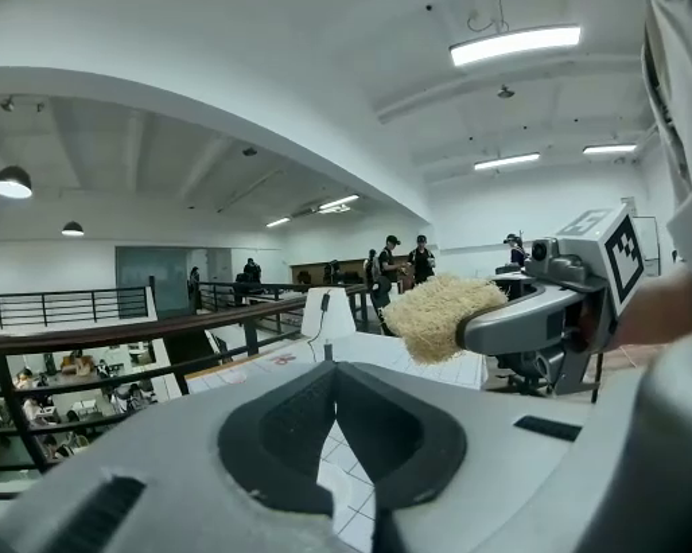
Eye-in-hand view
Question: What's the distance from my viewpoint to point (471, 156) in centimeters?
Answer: 343 centimetres

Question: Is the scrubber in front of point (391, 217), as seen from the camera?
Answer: yes

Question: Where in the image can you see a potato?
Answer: no potato in this image

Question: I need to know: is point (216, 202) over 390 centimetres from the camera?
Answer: yes

